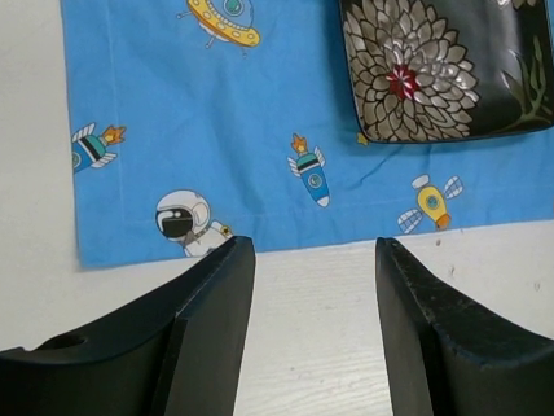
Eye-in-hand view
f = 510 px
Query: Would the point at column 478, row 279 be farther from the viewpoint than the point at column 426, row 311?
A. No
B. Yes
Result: B
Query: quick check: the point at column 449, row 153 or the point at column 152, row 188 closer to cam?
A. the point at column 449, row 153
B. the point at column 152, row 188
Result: B
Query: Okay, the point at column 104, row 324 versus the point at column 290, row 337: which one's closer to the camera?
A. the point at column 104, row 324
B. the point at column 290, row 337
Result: A
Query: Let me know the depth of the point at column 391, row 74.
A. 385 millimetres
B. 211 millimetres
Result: A
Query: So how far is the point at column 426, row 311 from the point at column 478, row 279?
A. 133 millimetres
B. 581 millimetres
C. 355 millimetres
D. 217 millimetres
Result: C
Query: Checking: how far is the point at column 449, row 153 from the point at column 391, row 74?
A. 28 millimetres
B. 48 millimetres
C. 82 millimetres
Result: C
